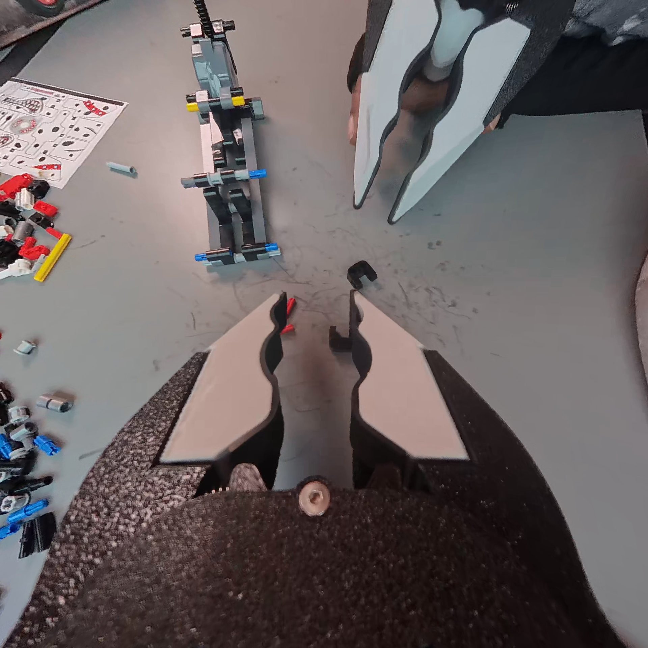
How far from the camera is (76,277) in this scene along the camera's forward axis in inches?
7.69

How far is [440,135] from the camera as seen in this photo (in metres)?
0.15

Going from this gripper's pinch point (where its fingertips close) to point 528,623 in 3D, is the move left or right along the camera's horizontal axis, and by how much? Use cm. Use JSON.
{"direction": "right", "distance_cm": 2.9}

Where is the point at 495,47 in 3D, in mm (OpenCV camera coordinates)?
(84, -135, 133)

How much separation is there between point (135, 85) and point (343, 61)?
0.20m

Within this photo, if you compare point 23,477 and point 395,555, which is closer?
point 395,555

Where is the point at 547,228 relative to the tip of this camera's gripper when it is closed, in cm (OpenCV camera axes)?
(16.0, -5.4, 4.2)

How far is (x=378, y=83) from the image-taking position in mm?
145

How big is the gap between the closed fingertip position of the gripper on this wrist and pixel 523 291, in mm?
135

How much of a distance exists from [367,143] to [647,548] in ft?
0.82

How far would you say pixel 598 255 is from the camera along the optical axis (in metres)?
0.19

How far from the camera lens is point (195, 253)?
0.653 feet

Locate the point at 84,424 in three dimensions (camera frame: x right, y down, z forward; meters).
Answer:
(-0.143, 0.060, 0.162)

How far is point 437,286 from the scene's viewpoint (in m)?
0.18

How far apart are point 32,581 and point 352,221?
27.5 centimetres

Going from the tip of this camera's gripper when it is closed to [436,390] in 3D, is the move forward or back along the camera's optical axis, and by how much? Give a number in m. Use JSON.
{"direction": "back", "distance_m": 0.073}

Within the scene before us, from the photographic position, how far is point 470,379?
0.16 metres

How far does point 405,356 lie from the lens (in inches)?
3.65

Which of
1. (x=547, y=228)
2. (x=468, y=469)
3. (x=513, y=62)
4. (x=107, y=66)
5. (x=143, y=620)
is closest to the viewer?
(x=143, y=620)

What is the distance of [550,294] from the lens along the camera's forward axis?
7.03 inches

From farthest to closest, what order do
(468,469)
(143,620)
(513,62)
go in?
(513,62) → (468,469) → (143,620)

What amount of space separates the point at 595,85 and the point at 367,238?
226 millimetres

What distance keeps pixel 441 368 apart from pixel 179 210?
221 mm

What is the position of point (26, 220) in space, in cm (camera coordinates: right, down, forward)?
(-23.3, -8.1, 21.3)

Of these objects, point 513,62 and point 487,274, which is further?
point 487,274

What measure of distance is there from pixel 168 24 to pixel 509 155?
0.38m

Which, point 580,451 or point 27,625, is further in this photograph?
point 580,451
